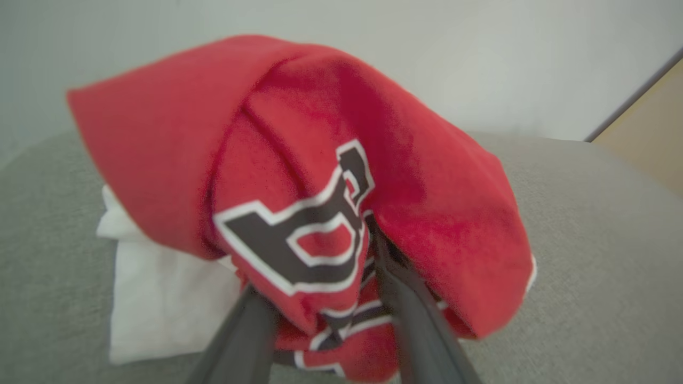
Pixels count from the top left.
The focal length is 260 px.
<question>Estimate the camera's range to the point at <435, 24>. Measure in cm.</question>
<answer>31.8</answer>
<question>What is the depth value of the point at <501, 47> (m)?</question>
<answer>0.374</answer>
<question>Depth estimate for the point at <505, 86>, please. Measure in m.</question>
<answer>0.438</answer>
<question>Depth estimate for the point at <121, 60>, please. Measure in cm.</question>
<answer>24.1</answer>
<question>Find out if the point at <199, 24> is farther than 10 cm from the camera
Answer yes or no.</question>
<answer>yes</answer>
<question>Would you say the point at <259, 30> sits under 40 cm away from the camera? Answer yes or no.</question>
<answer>yes</answer>
